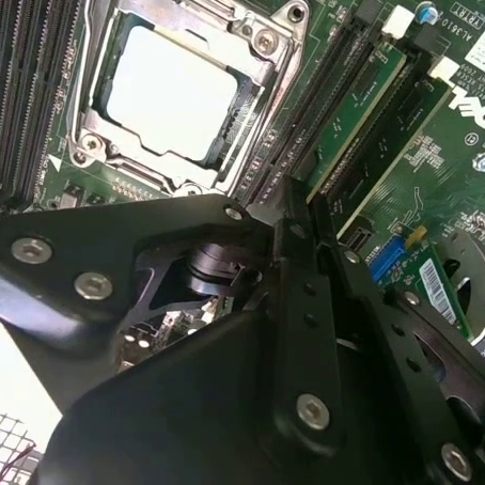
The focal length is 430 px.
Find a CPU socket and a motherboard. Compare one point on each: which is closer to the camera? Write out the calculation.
CPU socket: pixel (187, 71), depth ≈ 15.5 cm
Motherboard: pixel (434, 100), depth ≈ 13.0 cm
Comparison: 13.0 < 15.5
Closer to the camera: motherboard
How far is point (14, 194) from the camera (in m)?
0.197
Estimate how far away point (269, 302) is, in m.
0.093
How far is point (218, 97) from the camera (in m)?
0.159
